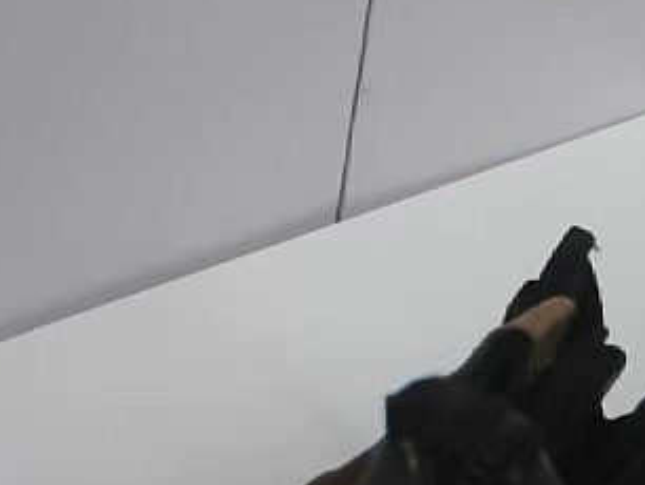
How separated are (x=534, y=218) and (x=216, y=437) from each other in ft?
0.855

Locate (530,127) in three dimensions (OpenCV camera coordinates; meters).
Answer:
(0.144, -0.080, 0.706)

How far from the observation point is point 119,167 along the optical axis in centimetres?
52.5

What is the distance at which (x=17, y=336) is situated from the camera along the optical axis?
1.803ft

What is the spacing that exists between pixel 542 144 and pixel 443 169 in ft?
0.306

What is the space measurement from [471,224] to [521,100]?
0.106 meters

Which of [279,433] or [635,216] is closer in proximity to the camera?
[279,433]

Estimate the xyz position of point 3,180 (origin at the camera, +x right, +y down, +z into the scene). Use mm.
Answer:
(-144, -28, 494)

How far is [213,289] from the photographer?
0.575 meters

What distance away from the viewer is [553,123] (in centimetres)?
72.0

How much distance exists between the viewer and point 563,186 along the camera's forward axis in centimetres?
67.5

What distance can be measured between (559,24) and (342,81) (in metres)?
0.174

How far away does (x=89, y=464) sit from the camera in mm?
477

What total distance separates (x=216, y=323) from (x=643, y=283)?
0.250 meters

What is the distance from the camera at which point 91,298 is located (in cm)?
56.4

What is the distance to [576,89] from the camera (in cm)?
71.3

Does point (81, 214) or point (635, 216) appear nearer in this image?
point (81, 214)

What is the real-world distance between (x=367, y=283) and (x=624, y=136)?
0.866 ft

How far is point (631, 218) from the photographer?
0.651 m

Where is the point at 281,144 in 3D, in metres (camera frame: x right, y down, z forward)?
(-0.022, -0.054, 0.580)

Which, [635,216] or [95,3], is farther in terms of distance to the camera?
[635,216]
